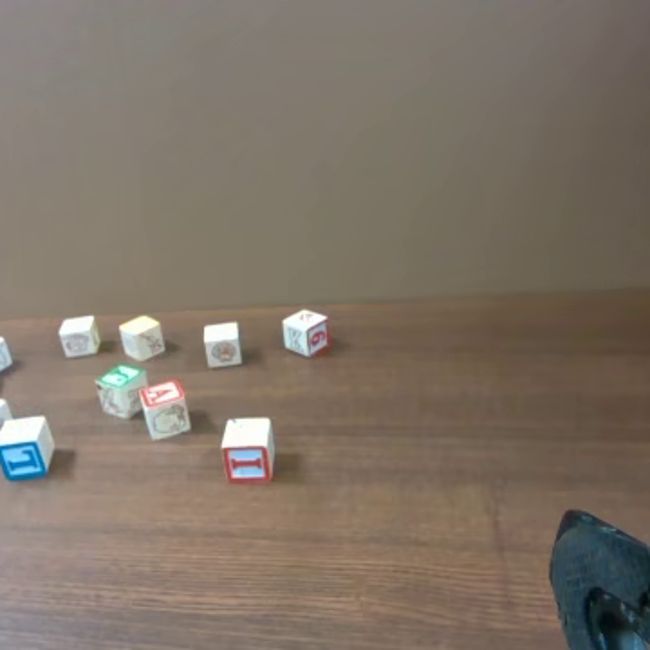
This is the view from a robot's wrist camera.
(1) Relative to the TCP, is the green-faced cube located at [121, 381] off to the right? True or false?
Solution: False
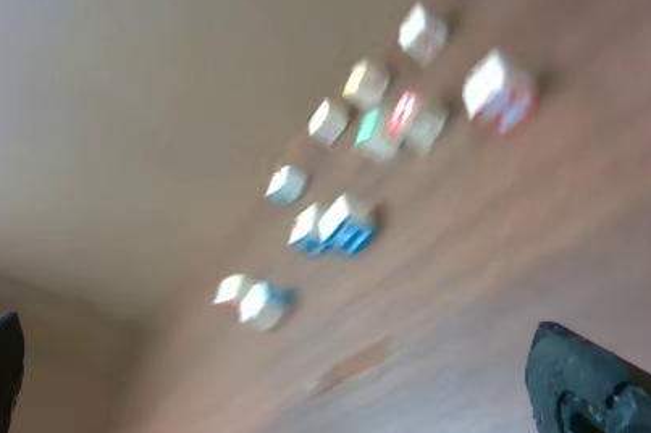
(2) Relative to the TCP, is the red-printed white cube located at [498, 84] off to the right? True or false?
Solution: True
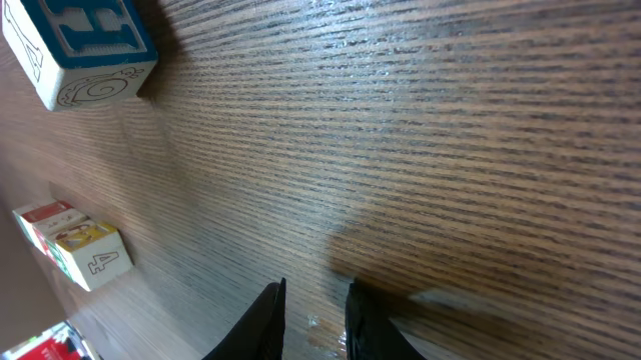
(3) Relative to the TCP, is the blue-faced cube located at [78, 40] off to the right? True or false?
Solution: False
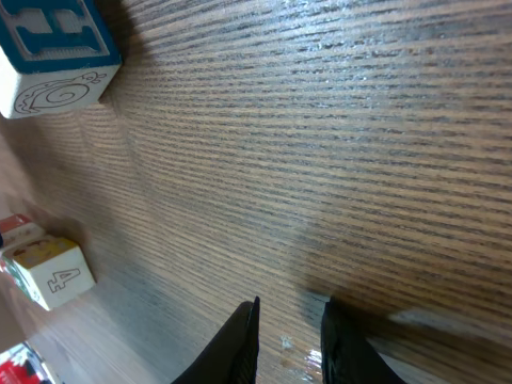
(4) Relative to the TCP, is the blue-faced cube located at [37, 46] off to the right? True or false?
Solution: False
